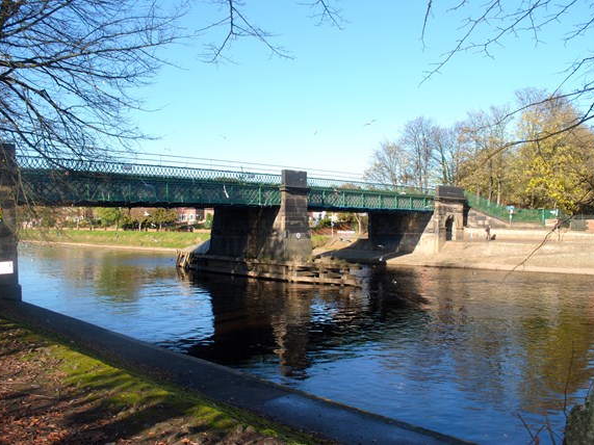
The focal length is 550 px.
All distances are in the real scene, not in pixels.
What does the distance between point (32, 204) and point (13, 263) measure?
9.87 metres

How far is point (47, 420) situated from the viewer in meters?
6.10

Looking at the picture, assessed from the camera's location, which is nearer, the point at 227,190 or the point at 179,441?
the point at 179,441

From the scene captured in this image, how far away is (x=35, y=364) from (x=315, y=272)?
92.8 ft

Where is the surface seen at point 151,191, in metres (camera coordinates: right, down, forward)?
(-8.32, -1.75, 31.23)

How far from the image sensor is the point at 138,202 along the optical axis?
31.0 m

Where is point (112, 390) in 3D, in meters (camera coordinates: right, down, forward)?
(-2.44, 2.23, 7.24)

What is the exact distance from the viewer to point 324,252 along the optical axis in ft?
196

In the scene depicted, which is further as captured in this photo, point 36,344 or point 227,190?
point 227,190

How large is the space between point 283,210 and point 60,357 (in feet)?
96.6

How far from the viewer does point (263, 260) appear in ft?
129

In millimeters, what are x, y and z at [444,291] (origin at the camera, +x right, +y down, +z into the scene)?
(8336, 3906, 31091)

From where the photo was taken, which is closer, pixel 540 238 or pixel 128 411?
pixel 128 411

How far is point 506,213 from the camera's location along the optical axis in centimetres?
5515

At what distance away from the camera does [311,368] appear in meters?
14.9

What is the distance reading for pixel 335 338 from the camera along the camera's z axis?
19115 millimetres

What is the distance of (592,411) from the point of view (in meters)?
4.05

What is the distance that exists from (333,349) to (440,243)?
36658 mm

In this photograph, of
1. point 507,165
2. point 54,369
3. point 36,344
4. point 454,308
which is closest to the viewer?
point 54,369

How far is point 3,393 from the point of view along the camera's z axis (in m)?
7.03

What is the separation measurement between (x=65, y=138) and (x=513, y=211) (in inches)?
2017

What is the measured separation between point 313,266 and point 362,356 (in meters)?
20.5

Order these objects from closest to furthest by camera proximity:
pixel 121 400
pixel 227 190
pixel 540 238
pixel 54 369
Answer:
1. pixel 121 400
2. pixel 54 369
3. pixel 227 190
4. pixel 540 238
